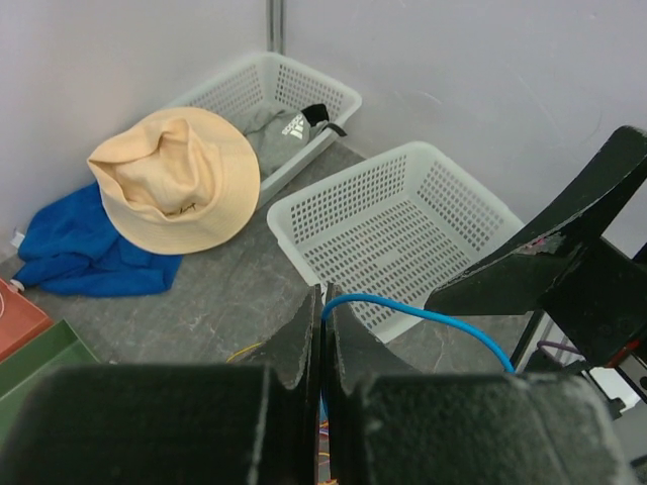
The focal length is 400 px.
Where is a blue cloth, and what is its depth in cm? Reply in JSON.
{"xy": [73, 252], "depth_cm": 58.0}
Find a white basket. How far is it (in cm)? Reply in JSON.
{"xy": [402, 219], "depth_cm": 73.7}
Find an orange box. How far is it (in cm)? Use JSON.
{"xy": [23, 320], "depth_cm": 55.5}
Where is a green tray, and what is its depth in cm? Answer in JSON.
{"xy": [57, 348], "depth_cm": 52.5}
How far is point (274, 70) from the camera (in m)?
0.850
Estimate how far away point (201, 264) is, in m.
0.644
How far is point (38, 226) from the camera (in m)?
0.622
